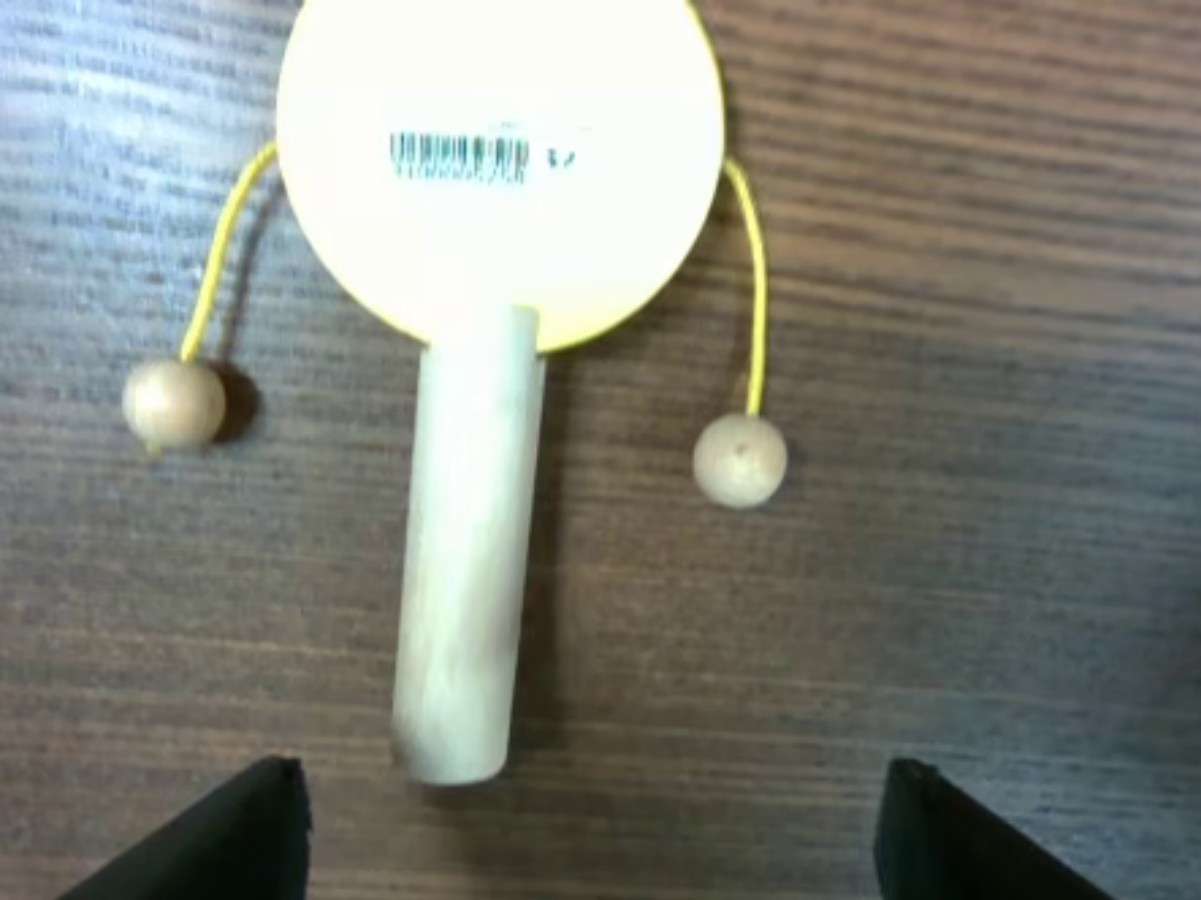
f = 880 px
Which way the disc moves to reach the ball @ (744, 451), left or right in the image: right.
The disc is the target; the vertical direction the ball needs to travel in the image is up.
